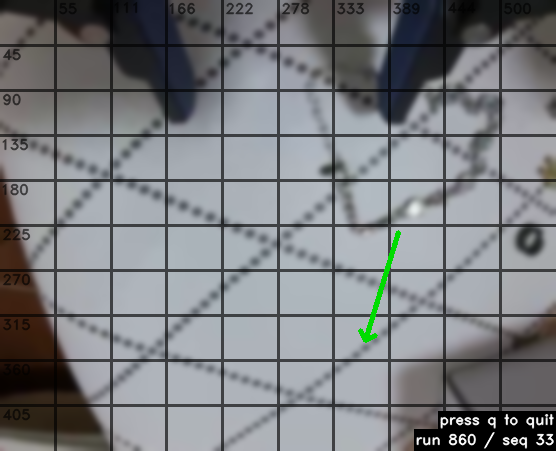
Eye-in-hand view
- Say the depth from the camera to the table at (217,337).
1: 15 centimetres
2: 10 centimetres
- 1
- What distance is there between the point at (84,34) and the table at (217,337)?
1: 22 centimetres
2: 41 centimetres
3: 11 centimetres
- 3
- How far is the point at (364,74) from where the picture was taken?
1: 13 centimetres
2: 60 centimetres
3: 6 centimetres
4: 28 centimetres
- 1
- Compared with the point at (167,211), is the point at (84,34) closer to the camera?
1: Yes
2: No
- 1
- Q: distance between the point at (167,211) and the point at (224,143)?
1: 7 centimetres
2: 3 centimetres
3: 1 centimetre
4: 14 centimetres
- 2
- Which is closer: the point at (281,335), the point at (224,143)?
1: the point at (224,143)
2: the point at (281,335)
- 1
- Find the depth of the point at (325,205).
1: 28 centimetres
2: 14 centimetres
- 2
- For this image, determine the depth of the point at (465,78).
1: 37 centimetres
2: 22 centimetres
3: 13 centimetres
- 3
